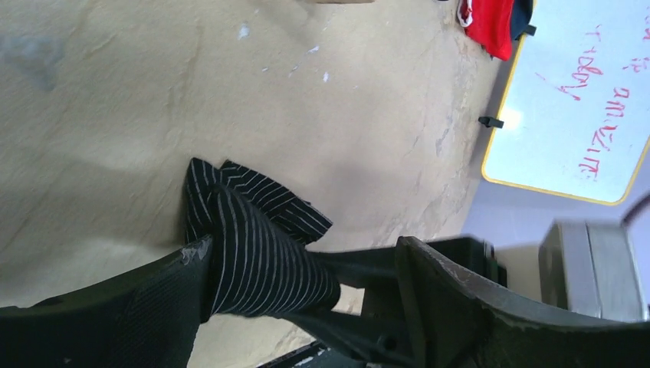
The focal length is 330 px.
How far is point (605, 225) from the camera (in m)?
0.125
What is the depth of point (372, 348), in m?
0.170
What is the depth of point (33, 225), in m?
0.119
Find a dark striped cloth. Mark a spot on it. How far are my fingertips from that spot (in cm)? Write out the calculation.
Where the fingertips would meet: pixel (312, 243), depth ≈ 14.8 cm
Dark striped cloth: pixel (271, 281), depth ≈ 15.9 cm
Ahead = object depth - fingertip depth = 15.9 - 14.8 = 1.1 cm
Right of the fingertips ≈ -2.0 cm
Down from the fingertips ≈ 2.1 cm
Straight-line distance = sqrt(ahead^2 + right^2 + down^2) = sqrt(1.1^2 + (-2.0)^2 + 2.1^2) = 3.1 cm
